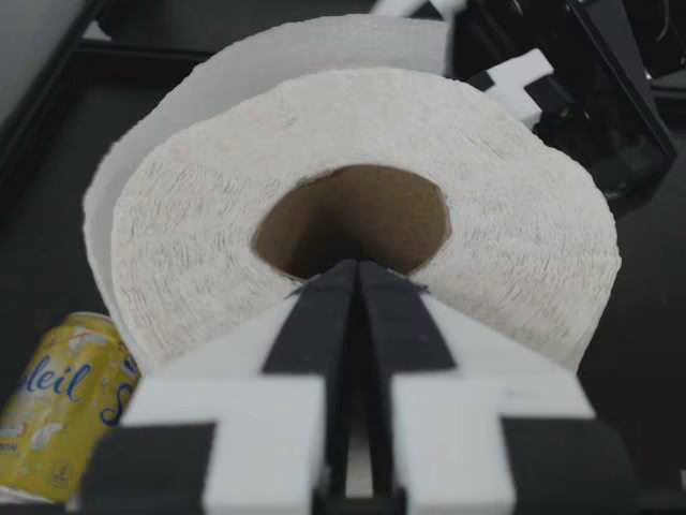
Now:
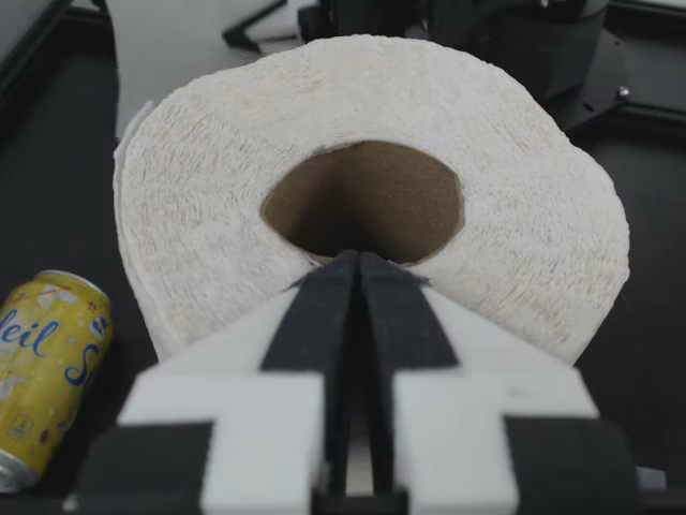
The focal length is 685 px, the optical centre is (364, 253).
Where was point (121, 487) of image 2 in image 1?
on the gripper
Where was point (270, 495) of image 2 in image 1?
on the gripper
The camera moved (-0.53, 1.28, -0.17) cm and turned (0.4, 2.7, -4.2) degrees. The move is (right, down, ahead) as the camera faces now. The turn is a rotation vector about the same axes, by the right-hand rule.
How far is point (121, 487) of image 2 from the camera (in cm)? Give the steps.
In image 1: it moves with the camera, so can't triangulate
Depth by eye: about 5.7 cm
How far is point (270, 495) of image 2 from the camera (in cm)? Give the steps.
In image 1: it moves with the camera, so can't triangulate
Depth by eye: about 5.7 cm
